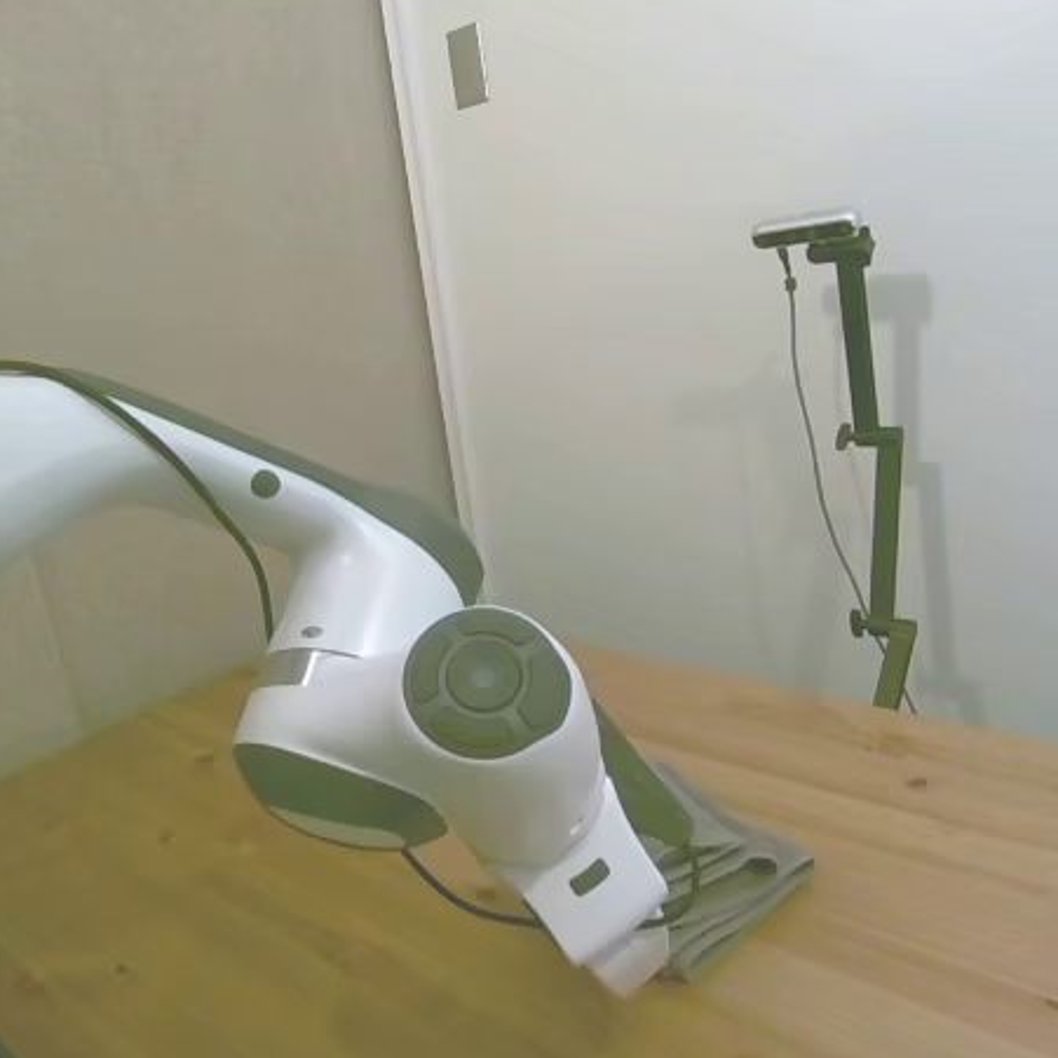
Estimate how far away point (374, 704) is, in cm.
39.9
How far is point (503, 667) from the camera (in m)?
0.39
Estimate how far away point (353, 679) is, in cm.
41.3
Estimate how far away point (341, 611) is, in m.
0.45
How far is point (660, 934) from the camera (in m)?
0.49
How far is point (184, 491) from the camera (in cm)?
44.4
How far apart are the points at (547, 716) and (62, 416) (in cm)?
24.0
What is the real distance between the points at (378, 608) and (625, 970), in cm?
23.7
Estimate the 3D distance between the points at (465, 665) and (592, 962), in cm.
20.5
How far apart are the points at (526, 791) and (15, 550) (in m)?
0.23
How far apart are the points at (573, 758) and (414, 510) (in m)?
0.16
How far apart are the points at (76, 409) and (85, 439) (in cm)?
1.5
